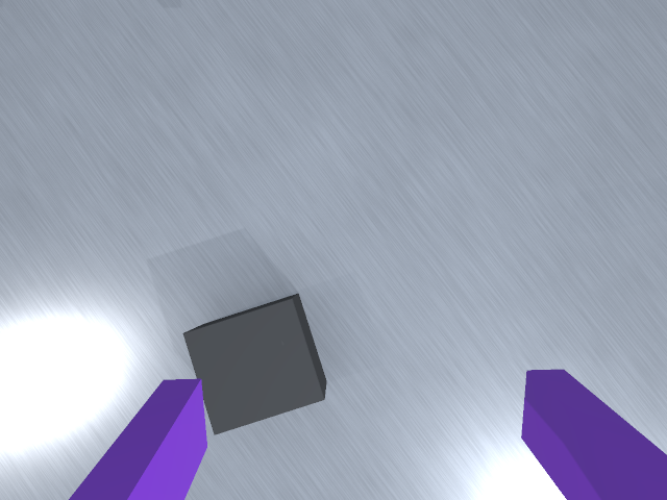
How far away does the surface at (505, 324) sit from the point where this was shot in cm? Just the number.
21.0
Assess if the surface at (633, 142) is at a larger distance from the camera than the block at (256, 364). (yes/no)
yes
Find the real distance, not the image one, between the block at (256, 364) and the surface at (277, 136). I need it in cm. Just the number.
12.0
